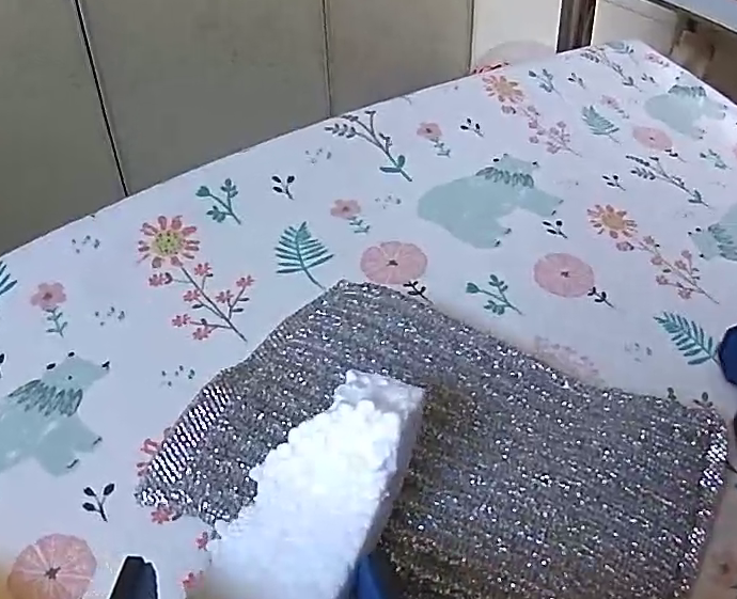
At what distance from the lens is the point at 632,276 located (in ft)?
0.713

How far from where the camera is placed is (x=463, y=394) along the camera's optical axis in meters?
0.163

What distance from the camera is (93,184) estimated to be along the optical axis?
0.881 metres

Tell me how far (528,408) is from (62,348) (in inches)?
5.19

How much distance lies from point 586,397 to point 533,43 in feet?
3.855

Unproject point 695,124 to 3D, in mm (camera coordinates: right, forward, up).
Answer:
(175, 312, 98)

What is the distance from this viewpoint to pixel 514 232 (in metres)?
0.228

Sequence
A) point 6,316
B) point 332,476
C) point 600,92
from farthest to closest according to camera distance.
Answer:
point 600,92
point 6,316
point 332,476

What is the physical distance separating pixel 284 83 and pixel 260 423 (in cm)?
96.4

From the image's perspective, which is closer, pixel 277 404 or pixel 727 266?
pixel 277 404

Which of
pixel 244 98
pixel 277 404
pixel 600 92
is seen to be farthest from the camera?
pixel 244 98

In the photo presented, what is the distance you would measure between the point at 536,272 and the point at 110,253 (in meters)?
0.139

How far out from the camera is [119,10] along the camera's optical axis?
76.9 cm

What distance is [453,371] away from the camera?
16.8 centimetres

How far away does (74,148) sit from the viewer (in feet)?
2.722

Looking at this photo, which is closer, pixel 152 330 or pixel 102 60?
pixel 152 330

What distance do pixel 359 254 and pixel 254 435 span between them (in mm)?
84

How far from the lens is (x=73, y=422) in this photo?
16.0 centimetres

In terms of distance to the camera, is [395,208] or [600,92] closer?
[395,208]

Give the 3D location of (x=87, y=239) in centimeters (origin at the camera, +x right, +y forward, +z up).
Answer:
(-9.1, 20.3, 2.2)

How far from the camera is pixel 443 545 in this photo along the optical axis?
0.133 metres

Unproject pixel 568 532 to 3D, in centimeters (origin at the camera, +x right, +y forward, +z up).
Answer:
(4.6, 13.7, -5.0)

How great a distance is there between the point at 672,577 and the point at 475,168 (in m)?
0.172
